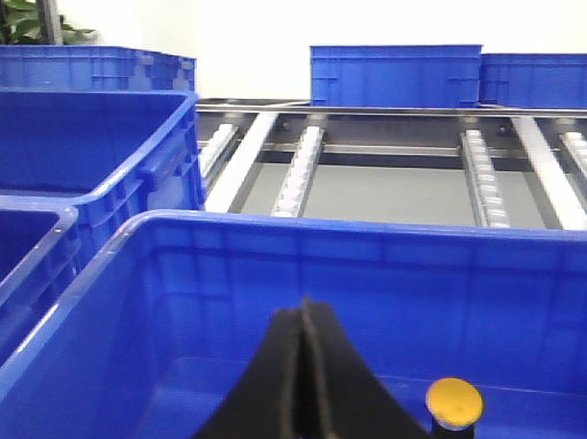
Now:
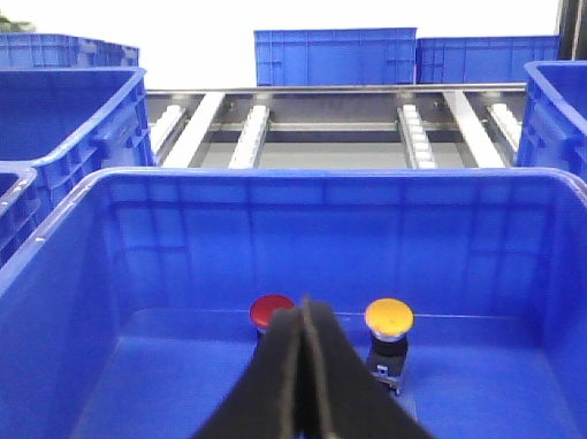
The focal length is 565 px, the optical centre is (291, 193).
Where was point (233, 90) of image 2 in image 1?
[286, 107]
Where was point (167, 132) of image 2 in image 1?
[219, 151]
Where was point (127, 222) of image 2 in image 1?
[169, 267]
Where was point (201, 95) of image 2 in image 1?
[255, 114]
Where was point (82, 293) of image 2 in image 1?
[118, 348]
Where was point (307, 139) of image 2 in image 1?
[362, 163]
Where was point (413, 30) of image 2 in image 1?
[478, 47]
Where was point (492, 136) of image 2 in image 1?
[564, 166]
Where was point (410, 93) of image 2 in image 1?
[474, 118]
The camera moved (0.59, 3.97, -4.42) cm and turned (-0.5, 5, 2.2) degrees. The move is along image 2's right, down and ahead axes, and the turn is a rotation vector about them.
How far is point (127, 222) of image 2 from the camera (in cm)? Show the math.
Same point in image 1: (169, 267)
Lens distortion: small
Without the rotation = (169, 267) rotated by (0.5, -5, -2.2) degrees = (119, 269)
Shift in y = 269 - 222 = 47 px
Pixels from centre = 269 - 193 = 76 px
Depth = (focal length * move down - pixels from centre * move ahead) / shift = (565 * 3.97 - 76 * (-4.42)) / 47 = (2243.05 - (-335.92)) / 47 = 2578.97 / 47 = 54.9 cm
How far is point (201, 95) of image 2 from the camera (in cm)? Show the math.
Same point in image 1: (255, 114)
Lens distortion: small
Without the rotation = (255, 114) rotated by (0.5, -5, -2.2) degrees = (202, 111)
Shift in y = 111 - 95 = 16 px
Pixels from centre = 111 - 193 = -82 px
Depth = (focal length * move down - pixels from centre * move ahead) / shift = (565 * 3.97 - (-82) * (-4.42)) / 16 = (2243.05 - 362.44) / 16 = 1880.61 / 16 = 117.5 cm
